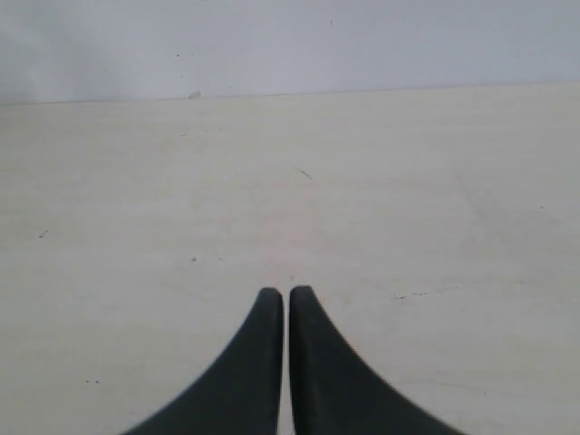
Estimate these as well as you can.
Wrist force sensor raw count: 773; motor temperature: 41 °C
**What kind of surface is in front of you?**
It is a pale, flat surface with a few small dark marks and scratches.

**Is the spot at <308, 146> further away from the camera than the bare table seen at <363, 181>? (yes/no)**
Yes.

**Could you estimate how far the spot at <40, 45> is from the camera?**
658 millimetres.

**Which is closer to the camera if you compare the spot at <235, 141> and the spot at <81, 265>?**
The spot at <81, 265>.

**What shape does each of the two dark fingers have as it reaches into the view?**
Tapered, narrowing to a tip

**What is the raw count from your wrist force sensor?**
The wrist force sensor's raw count is 773.

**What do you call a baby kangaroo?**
A joey

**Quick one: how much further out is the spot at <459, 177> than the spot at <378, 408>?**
405 millimetres.

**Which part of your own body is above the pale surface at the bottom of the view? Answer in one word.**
Gripper

